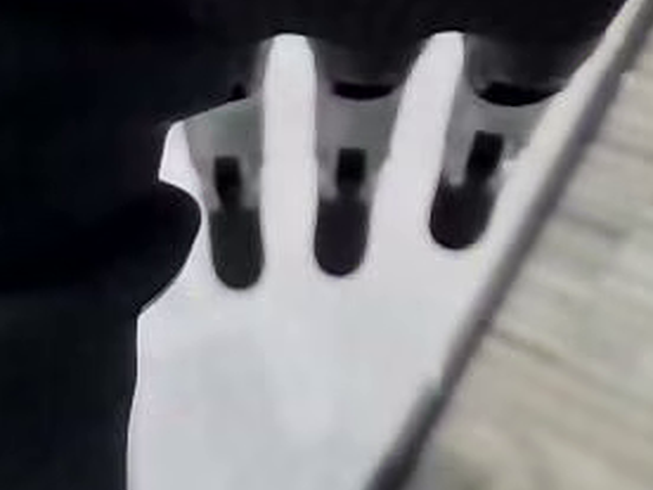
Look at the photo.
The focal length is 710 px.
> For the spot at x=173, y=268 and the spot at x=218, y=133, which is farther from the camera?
Of the two, the spot at x=173, y=268 and the spot at x=218, y=133, the farther is the spot at x=218, y=133.
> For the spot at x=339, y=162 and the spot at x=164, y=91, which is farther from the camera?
Of the two, the spot at x=339, y=162 and the spot at x=164, y=91, the farther is the spot at x=339, y=162.
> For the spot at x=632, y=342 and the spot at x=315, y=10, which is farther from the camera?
Of the two, the spot at x=632, y=342 and the spot at x=315, y=10, the farther is the spot at x=632, y=342.
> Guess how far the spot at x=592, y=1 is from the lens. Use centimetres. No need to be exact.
The range from the camera to the spot at x=592, y=1 is 9cm.
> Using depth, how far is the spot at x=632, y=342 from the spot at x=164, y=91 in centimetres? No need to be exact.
Taking depth into account, the spot at x=632, y=342 and the spot at x=164, y=91 are 57cm apart.
